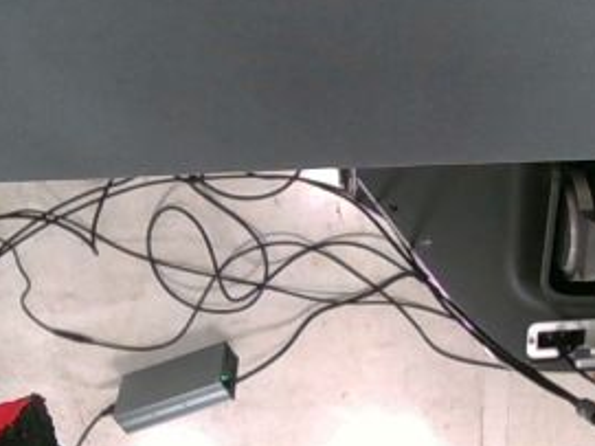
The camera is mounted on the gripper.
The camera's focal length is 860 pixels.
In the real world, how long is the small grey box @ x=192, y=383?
220 mm
